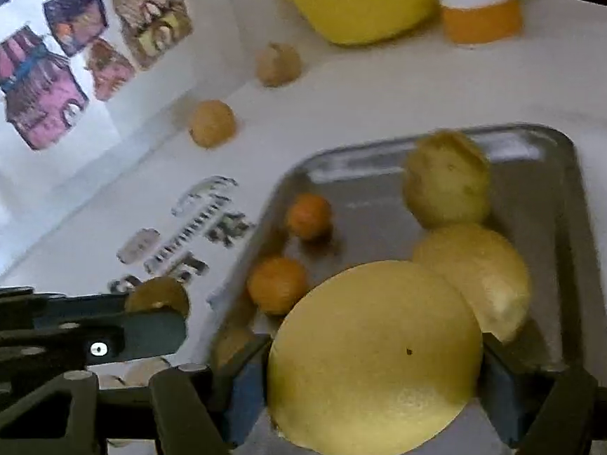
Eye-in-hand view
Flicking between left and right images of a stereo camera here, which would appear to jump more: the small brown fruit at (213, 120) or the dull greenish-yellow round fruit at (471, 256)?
the dull greenish-yellow round fruit
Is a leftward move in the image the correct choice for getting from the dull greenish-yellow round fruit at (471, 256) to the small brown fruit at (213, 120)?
yes
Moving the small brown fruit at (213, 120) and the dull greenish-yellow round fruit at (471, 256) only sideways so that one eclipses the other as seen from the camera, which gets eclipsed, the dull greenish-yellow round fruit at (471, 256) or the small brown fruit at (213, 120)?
the small brown fruit
